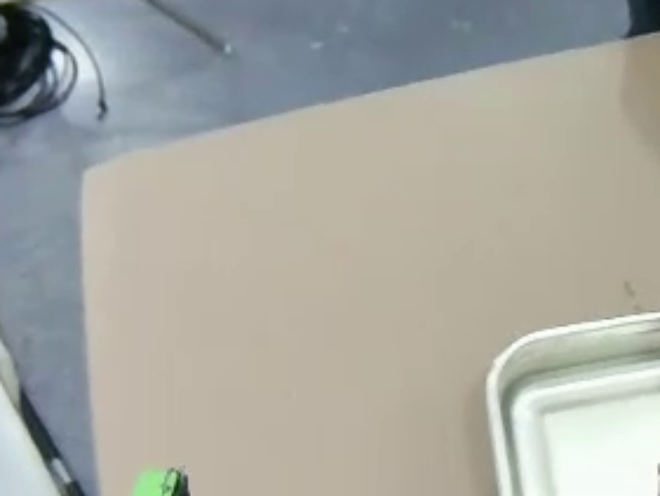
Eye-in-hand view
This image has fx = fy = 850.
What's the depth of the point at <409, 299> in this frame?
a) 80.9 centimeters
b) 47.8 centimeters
b) 47.8 centimeters
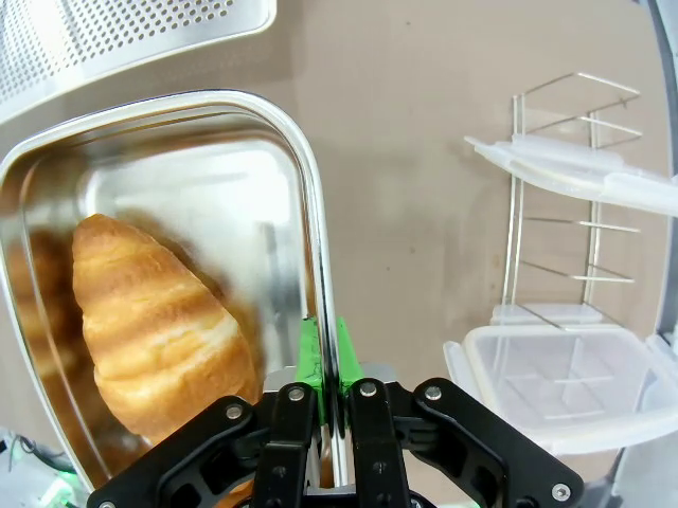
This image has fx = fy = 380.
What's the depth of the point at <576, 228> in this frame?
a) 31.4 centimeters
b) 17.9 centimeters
a) 31.4 centimeters
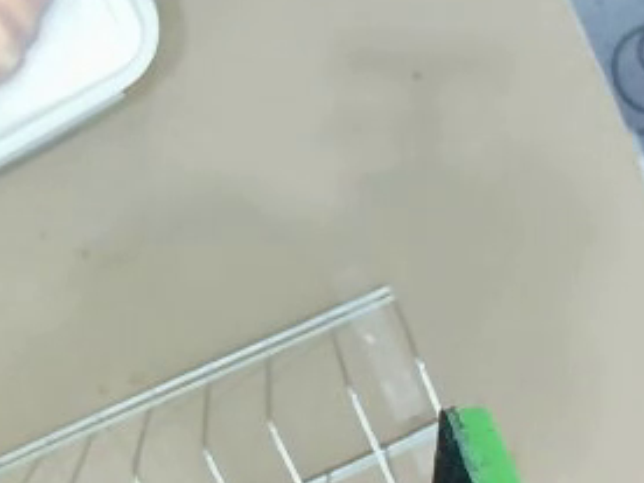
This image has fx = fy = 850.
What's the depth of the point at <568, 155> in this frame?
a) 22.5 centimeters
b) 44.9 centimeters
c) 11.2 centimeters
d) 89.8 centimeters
b) 44.9 centimeters
